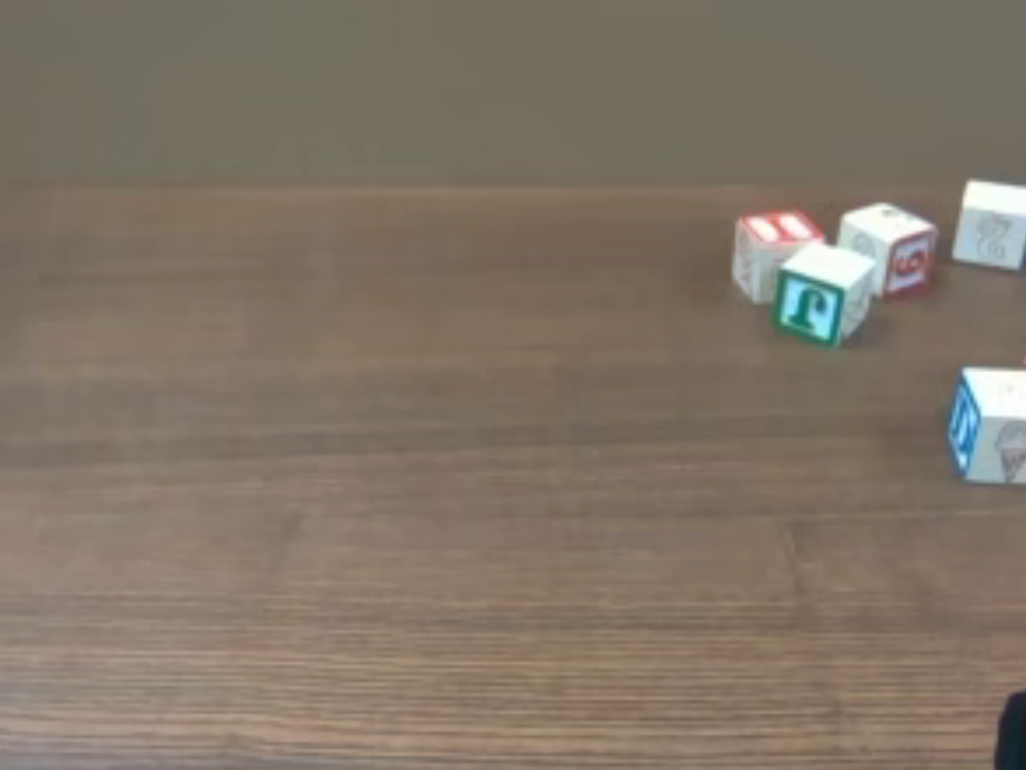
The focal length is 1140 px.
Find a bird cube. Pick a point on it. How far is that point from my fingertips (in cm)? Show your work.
Where the fingertips would meet: pixel (476, 727), depth ≈ 9.5 cm
Bird cube: pixel (1013, 411), depth ≈ 37.7 cm
Forward = object depth − fingertip depth = 37.7 − 9.5 = 28.2 cm
Right of the fingertips ≈ 17.6 cm
Down from the fingertips ≈ -0.5 cm
Total distance = √(forward² + right² + down²) = √(28.2² + 17.6² + (-0.5)²) = 33.2 cm
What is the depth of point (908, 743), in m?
0.297
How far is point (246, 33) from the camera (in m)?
0.588
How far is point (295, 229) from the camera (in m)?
0.577
